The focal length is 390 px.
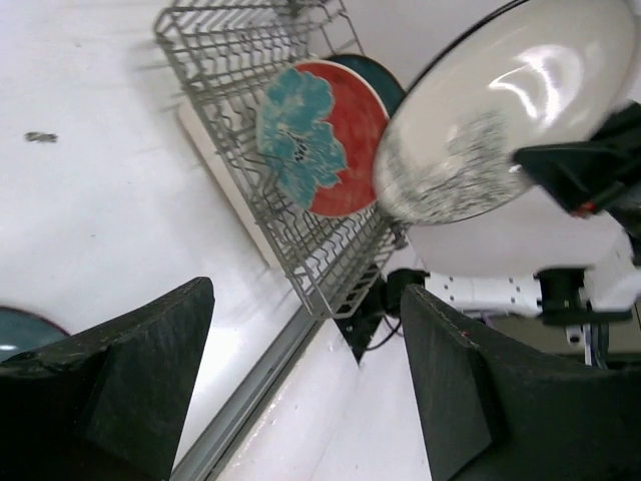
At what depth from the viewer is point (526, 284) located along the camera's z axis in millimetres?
670

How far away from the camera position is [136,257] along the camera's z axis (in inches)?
18.63

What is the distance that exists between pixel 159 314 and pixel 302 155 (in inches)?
19.80

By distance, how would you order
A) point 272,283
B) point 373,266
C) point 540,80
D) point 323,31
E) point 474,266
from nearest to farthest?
point 540,80 < point 272,283 < point 323,31 < point 373,266 < point 474,266

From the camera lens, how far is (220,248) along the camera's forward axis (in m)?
0.573

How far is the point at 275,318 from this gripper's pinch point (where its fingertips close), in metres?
0.495

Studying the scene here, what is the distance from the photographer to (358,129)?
1.701 feet

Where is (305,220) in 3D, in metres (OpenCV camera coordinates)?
(-0.024, -0.038, 0.654)

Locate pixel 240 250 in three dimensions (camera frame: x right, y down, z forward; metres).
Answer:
(-0.122, 0.009, 0.602)

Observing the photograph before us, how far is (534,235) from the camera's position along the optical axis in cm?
87.1

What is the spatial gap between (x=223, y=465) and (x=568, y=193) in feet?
1.664

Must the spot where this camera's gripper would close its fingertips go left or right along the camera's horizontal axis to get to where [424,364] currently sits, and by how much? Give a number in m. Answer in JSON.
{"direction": "right", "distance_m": 0.036}

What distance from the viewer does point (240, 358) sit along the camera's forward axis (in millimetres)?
560

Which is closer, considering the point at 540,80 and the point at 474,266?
the point at 540,80

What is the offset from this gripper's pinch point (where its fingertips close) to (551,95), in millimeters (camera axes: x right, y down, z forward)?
(202, -143, 182)

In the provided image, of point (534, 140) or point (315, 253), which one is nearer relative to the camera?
point (534, 140)

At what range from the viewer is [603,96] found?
1.091 feet

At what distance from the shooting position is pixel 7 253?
37.6 centimetres

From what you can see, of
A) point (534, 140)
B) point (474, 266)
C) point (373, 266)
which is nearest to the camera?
point (534, 140)

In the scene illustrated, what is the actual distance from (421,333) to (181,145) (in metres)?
0.522

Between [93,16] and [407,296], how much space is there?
0.567 meters

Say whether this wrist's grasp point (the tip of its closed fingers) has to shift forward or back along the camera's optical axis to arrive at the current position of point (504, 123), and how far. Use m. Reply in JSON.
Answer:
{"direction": "forward", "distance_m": 0.196}

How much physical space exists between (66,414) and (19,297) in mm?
397

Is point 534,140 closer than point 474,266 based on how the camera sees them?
Yes

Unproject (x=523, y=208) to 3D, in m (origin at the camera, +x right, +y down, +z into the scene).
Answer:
(0.442, -0.077, 0.853)

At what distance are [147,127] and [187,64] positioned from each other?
111 mm

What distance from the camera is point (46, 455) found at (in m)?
0.065
